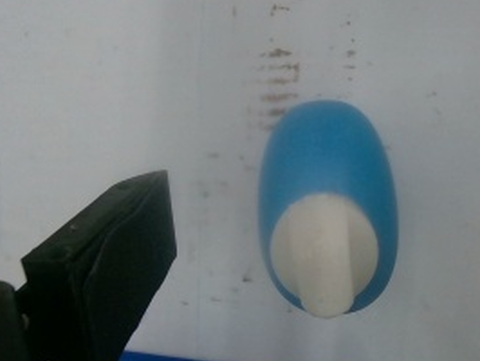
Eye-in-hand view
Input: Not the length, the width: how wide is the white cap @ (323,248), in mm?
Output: 32 mm
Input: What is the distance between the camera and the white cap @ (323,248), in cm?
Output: 11.0 cm
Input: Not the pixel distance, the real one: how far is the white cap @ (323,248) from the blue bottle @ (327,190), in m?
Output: 0.022 m
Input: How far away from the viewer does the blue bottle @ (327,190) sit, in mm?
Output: 125 mm
